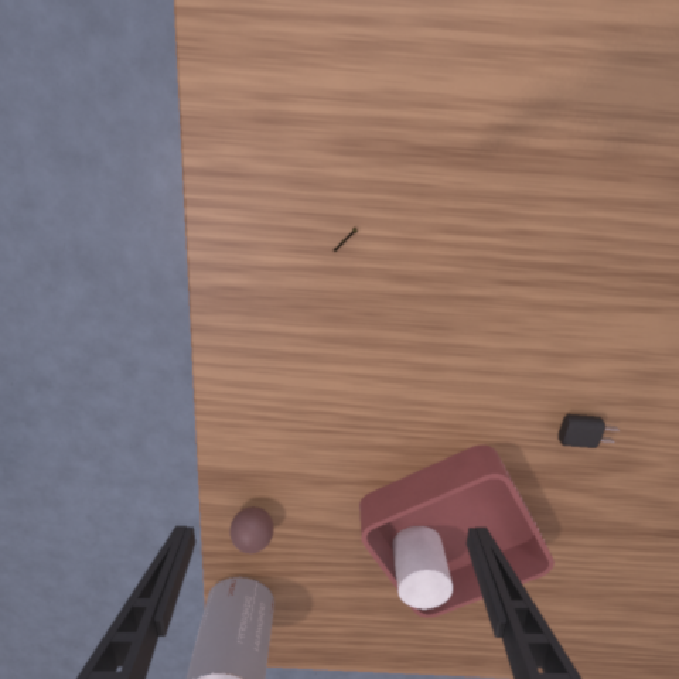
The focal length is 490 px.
Prompt: sideways offset the charger vs gripper
A. right by 22 cm
B. left by 22 cm
Response: A

Prompt: Which would be closer to the fingertips, the ball or the can at pixel x=234, y=631?
A. the ball
B. the can
Response: A

Prompt: How should the TCP move, along its own three axes, to reach the cylinder at pixel x=422, y=567?
A. left by 8 cm, then up by 29 cm, then forward by 23 cm
B. right by 8 cm, then down by 29 cm, then forward by 23 cm
C. left by 8 cm, then down by 29 cm, then forward by 23 cm
D. right by 8 cm, then up by 29 cm, then forward by 23 cm
Response: B

Prompt: I need the approach-axis distance from the fingertips to the charger.
A. 27 cm
B. 5 cm
C. 16 cm
D. 9 cm
Response: A

